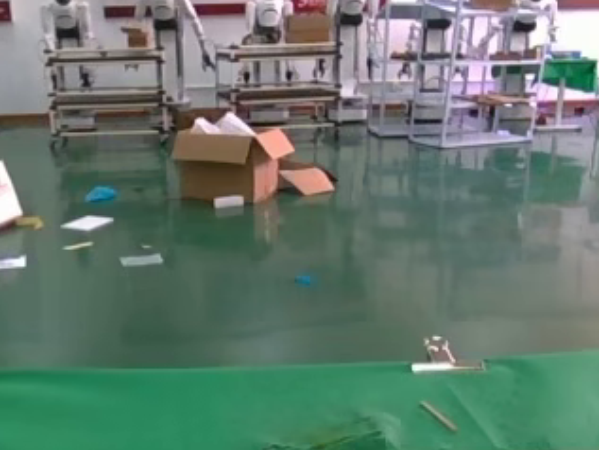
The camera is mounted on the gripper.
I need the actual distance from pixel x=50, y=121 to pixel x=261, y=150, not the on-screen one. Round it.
8 feet
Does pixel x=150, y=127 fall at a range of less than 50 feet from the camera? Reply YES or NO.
YES
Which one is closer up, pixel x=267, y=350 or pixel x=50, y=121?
Pixel x=267, y=350
